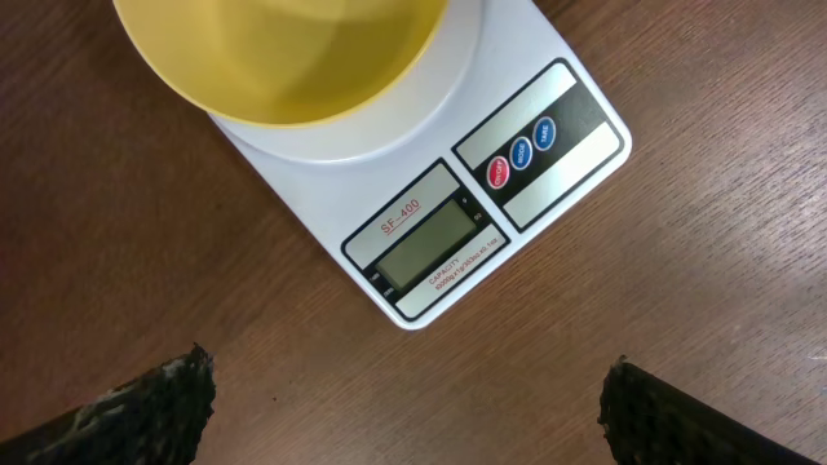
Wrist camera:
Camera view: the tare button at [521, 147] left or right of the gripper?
right

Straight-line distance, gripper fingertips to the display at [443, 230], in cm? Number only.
12.2

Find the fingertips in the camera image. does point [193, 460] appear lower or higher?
lower

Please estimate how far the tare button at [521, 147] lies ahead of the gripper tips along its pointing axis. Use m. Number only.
0.131

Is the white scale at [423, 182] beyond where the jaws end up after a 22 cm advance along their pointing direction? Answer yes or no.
no

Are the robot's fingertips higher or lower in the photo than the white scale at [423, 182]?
lower

